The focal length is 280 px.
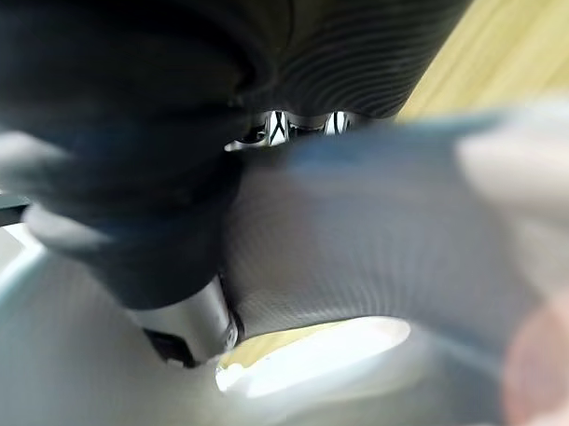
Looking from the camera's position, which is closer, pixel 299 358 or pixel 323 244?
pixel 323 244

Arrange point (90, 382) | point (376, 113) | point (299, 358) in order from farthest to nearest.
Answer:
point (299, 358) > point (376, 113) > point (90, 382)

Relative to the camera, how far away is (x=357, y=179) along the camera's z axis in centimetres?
7.6

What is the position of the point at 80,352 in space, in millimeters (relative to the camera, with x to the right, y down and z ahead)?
(-46, 32, 62)

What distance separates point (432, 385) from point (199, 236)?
0.304 ft

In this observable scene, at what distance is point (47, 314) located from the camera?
0.189 ft

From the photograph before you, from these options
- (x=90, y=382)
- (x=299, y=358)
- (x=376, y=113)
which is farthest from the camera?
(x=299, y=358)

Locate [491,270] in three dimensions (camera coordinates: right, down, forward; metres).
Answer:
(0.057, 0.016, 0.079)

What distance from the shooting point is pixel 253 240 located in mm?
79

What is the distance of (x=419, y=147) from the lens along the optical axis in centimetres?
7.6

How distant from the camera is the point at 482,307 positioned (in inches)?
3.25

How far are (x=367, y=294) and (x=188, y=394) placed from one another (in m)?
0.060

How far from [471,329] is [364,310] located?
3.2 centimetres

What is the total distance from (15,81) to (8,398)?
6.1cm

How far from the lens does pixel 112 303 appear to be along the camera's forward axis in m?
0.066

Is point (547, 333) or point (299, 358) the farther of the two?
point (299, 358)

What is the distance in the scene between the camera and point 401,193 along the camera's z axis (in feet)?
0.251

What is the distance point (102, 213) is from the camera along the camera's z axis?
4.9 cm

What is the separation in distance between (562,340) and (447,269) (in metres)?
0.038

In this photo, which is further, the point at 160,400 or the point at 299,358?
the point at 299,358

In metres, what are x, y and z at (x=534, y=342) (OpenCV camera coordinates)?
(0.073, 0.038, 0.082)

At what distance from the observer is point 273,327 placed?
3.58 inches

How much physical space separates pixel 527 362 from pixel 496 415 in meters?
0.020
